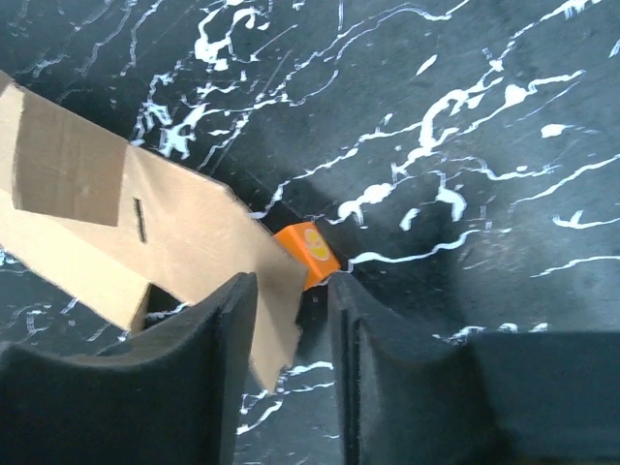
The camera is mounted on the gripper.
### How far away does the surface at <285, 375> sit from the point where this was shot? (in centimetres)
About 21.1 centimetres

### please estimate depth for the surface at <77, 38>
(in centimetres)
About 23.9 centimetres

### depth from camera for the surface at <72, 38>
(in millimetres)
About 241 millimetres

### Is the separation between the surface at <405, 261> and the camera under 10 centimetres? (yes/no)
No

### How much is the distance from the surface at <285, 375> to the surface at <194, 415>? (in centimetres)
About 13.7 centimetres

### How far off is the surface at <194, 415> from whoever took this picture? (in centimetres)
About 8.0 centimetres

